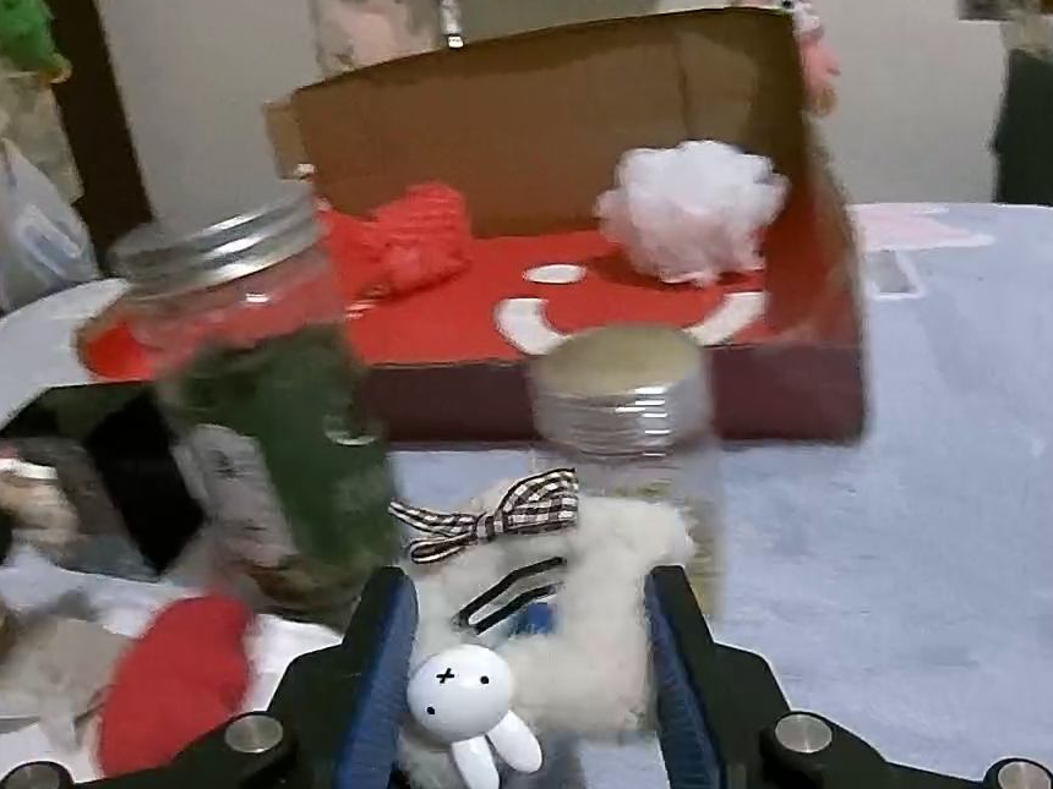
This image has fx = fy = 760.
the silver lid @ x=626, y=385 is the destination; in depth from the camera, the cardboard box @ x=530, y=121 goes closer
Vertical direction in the photo, the cardboard box @ x=530, y=121 to the silver lid: down.
